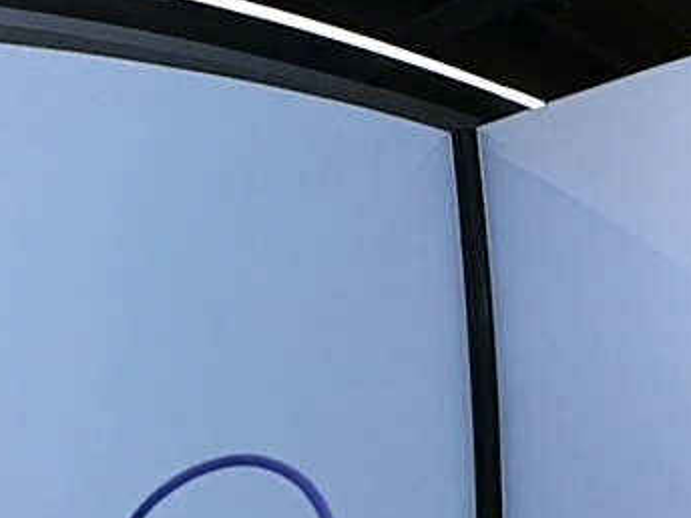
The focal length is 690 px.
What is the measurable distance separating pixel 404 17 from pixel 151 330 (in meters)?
2.772

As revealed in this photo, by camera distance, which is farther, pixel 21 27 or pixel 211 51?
pixel 211 51

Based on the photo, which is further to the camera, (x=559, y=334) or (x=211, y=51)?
(x=211, y=51)

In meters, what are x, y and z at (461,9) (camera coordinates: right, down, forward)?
(0.493, -1.078, 2.812)

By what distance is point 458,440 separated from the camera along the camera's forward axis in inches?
38.59

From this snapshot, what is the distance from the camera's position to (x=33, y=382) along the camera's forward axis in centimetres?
61.4

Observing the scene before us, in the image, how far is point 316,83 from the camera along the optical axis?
10.140 feet

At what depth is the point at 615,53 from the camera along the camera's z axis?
10.711 feet

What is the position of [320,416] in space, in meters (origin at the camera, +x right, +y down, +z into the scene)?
(-0.031, 0.193, 0.828)

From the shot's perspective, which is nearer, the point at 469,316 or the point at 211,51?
the point at 469,316

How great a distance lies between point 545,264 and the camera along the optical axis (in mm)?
951

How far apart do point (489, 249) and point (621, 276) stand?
23.2 cm

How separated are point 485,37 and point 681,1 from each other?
102.6cm

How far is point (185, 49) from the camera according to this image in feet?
8.757

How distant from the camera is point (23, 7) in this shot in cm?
229.5

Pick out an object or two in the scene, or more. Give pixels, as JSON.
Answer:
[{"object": "thin dark cable", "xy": [227, 472]}]

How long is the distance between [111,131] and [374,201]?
0.379 meters

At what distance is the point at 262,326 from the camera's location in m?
0.796
